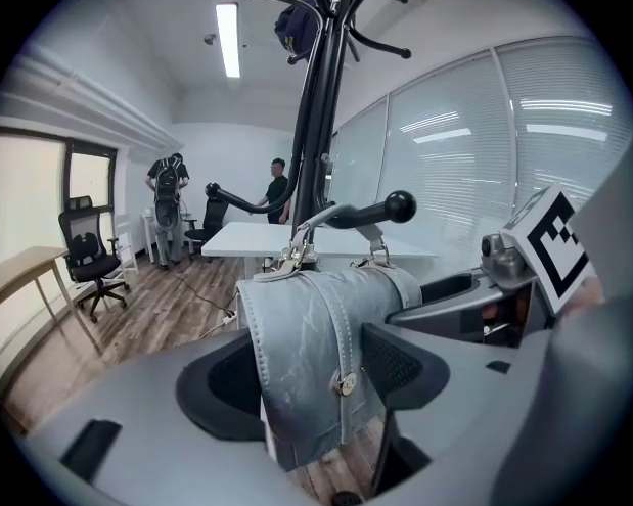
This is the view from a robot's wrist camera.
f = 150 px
Input: What distance is the bag near (320, 347) from the camera at?
Output: 74 millimetres
Input: how far between point (407, 246) and point (189, 318)
Output: 1825 millimetres
Input: is the camera less than 310 millimetres away from point (343, 241)
Write 1 for yes and 0 for no.
Output: 0
Input: Estimate the depth separation of point (192, 249) relative to point (189, 318).
Output: 1127 millimetres
